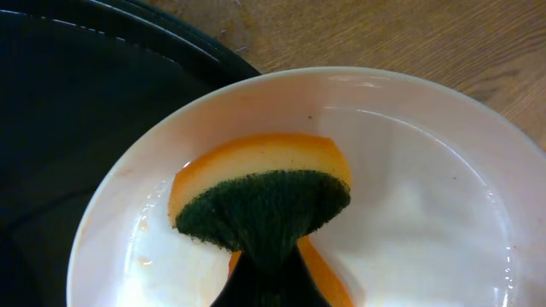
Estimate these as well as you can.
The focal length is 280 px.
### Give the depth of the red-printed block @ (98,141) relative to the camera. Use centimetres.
Not in view.

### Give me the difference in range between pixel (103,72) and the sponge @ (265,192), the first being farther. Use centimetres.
5.9 cm.

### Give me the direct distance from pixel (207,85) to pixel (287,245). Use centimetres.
10.6 cm.

